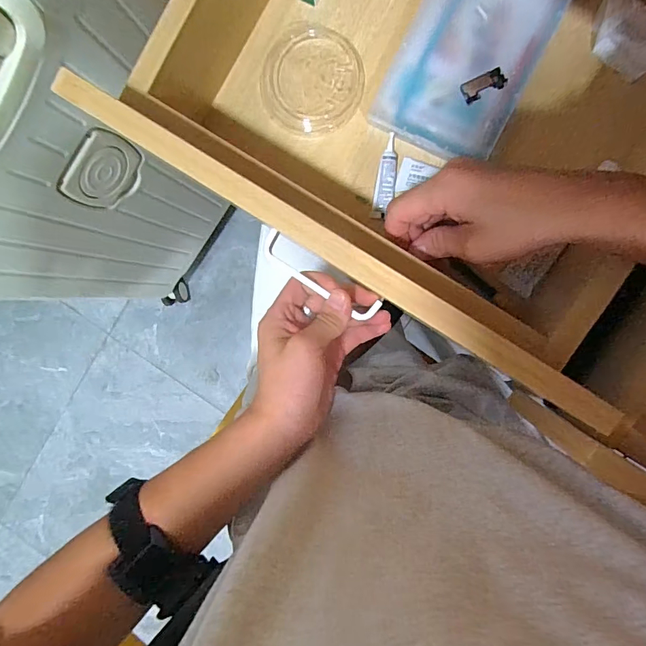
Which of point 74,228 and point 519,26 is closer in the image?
point 519,26

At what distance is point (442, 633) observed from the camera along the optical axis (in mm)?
161

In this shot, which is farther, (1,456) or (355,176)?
(1,456)

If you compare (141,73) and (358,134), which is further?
(358,134)

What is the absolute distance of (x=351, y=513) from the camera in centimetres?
26.1

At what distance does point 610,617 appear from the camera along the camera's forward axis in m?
0.17

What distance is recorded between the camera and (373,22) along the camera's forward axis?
354 mm

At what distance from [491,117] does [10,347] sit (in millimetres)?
1207

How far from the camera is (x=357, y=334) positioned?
347mm

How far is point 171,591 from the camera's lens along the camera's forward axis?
278mm

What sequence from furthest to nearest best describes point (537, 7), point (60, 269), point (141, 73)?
1. point (60, 269)
2. point (537, 7)
3. point (141, 73)

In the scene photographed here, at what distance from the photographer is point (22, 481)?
1088mm

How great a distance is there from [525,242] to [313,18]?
0.880 ft

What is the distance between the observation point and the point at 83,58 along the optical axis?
423 mm

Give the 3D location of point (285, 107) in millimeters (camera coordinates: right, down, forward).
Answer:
(-33, -187, 366)

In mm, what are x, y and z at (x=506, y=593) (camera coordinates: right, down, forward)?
(82, 121, 189)

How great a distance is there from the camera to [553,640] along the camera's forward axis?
0.535ft

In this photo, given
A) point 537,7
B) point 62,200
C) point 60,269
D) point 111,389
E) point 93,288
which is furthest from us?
point 111,389

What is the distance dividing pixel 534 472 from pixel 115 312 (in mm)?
1004

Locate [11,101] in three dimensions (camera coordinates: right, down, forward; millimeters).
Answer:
(-292, -207, 393)

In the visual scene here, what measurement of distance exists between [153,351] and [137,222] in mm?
450

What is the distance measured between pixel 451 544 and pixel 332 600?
0.241 ft

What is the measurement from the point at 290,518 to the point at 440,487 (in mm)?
99
